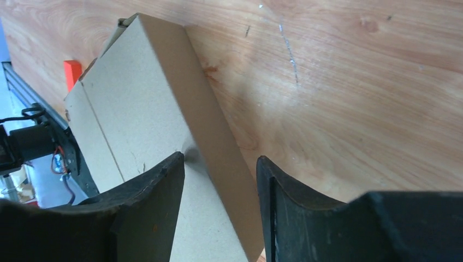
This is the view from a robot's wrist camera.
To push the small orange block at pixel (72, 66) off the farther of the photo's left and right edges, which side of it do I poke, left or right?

Left.

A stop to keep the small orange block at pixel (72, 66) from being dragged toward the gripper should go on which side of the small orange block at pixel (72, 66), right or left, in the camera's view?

Right.

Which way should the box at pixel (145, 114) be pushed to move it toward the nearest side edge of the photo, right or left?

Left.

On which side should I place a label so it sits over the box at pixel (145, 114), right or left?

Left.

